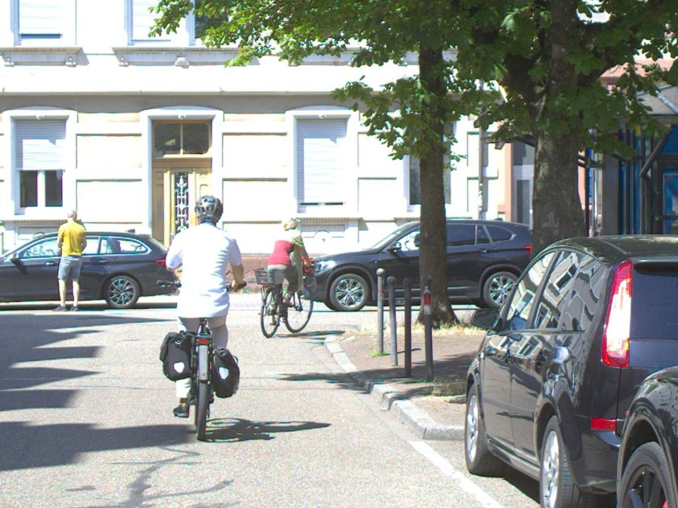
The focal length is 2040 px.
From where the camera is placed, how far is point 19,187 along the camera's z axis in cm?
4323

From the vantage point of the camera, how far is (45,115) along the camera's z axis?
1703 inches

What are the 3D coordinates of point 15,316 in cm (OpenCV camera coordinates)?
(-548, 105, 3442)

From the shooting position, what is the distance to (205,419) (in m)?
15.6

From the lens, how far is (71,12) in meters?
43.4

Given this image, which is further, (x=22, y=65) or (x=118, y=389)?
(x=22, y=65)

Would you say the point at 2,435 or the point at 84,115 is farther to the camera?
the point at 84,115

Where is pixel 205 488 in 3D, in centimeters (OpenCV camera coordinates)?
(-83, 144, 1260)

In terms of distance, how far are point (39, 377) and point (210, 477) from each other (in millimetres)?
9090

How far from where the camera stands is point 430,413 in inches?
665

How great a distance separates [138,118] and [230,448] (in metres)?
29.0

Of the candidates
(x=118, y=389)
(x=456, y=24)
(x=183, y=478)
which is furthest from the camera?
(x=118, y=389)

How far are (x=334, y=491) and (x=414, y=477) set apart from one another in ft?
3.33

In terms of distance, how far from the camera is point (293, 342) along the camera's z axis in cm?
2756

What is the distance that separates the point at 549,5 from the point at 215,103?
2598cm

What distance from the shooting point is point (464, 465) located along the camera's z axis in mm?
14144

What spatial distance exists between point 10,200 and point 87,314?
959 centimetres

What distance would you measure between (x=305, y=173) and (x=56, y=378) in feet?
72.7

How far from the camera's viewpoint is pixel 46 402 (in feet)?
61.1

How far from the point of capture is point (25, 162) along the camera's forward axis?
142ft

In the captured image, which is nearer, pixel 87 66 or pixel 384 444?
pixel 384 444

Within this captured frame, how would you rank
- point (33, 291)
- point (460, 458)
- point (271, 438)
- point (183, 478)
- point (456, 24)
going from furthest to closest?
point (33, 291) → point (456, 24) → point (271, 438) → point (460, 458) → point (183, 478)

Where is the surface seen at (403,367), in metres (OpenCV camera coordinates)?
(0.73, 1.26, 22.82)
